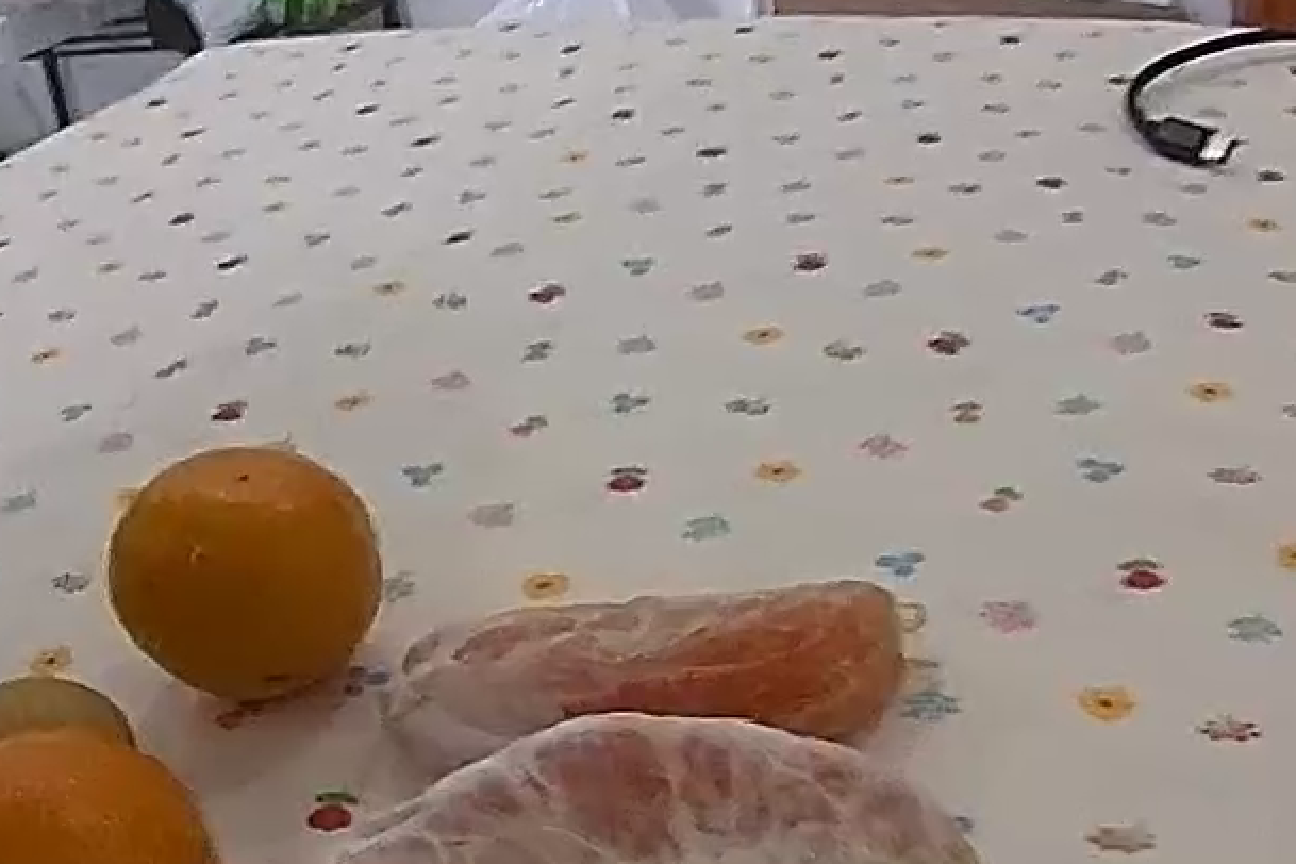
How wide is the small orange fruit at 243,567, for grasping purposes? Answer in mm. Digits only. 40
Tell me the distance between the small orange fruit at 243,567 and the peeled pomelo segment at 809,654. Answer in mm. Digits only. 79
